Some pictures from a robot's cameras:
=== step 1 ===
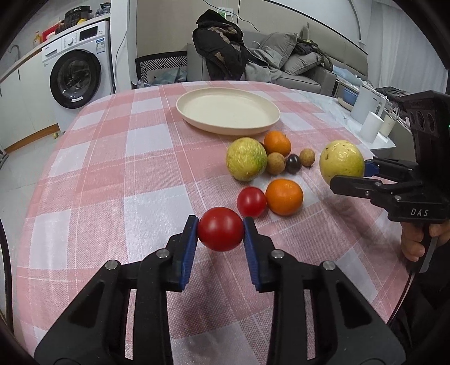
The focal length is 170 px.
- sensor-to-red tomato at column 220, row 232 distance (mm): 103
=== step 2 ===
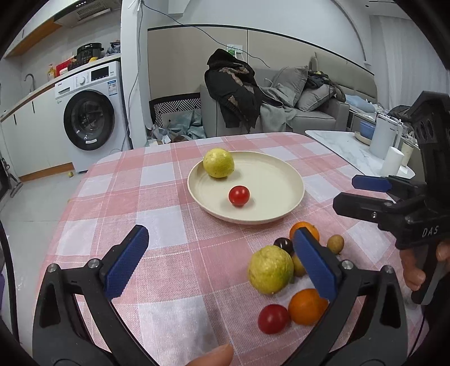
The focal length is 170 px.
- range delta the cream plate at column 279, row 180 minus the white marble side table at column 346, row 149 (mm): -380
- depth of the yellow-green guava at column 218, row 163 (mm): 290
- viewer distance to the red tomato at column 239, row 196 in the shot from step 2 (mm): 249
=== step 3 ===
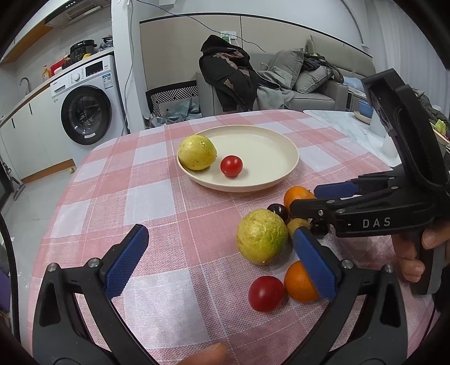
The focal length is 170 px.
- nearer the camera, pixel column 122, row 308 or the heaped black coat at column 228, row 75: pixel column 122, row 308
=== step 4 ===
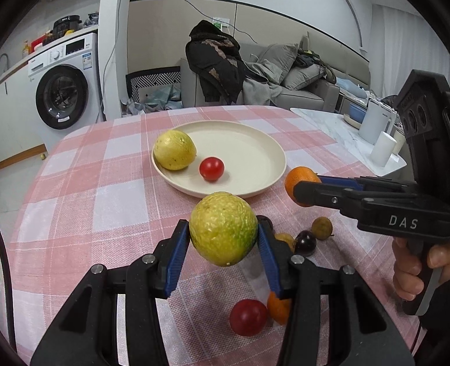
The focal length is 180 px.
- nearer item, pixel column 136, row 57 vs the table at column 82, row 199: table at column 82, row 199
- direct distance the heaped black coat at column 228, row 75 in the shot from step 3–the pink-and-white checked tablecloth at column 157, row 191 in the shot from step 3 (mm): 938
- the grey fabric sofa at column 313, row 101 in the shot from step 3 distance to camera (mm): 1225
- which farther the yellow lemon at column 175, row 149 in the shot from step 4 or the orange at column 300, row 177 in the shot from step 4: yellow lemon
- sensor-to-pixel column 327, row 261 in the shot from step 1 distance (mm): 66
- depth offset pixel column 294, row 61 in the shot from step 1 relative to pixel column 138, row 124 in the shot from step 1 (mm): 1036
